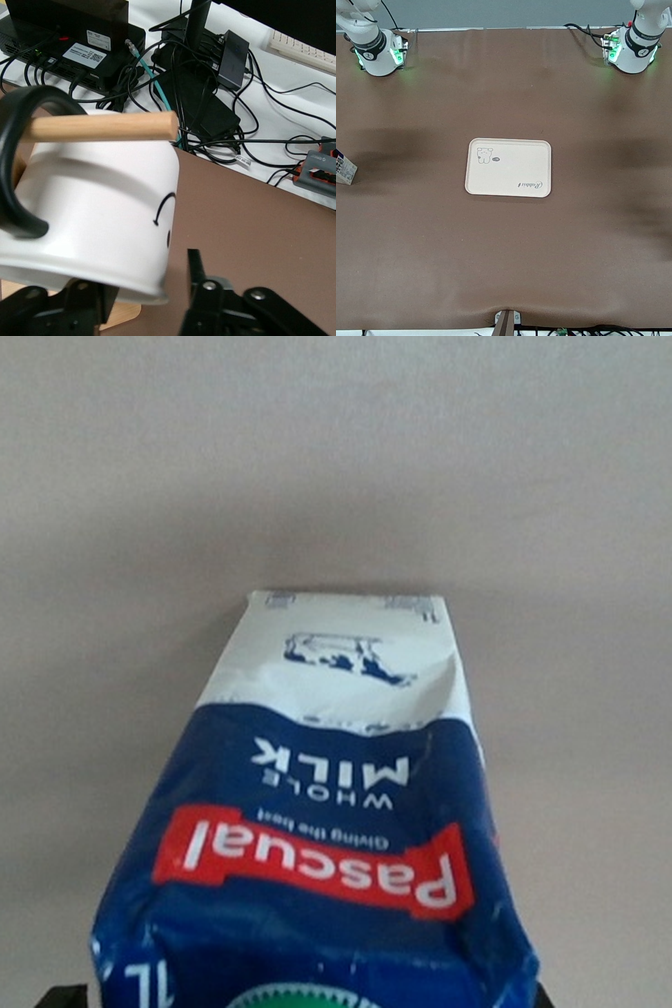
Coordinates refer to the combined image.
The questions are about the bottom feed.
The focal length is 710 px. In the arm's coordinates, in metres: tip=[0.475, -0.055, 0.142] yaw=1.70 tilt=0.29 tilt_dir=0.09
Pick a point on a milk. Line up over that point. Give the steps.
Milk: at (322, 845)
Spot straight below the gripper: (318, 745)
Gap right in the picture ≈ 0.008 m
Gap up in the picture ≈ 0.050 m (measured in the arm's xy plane; from this camera angle, the point appears below the landing spot)
Picture right, in the arm's axes = (cos(yaw), sin(yaw)) = (cos(1.70), sin(1.70)) = (-0.129, 0.992)
Picture up, in the arm's axes = (-sin(yaw), cos(yaw)) = (-0.992, -0.129)
Move = gap right × picture right + gap up × picture up = 0.008 × (-0.129, 0.992) + 0.050 × (-0.992, -0.129) = (-0.051, 0.001) m
Goal = tip + move = (0.475, -0.055) + (-0.051, 0.001) = (0.424, -0.054) m
Distance to move = √((-0.051)² + 0.001²) = 0.051 m
Already lined up (within 0.02 m)? 0.051 ≥ 0.02, so no
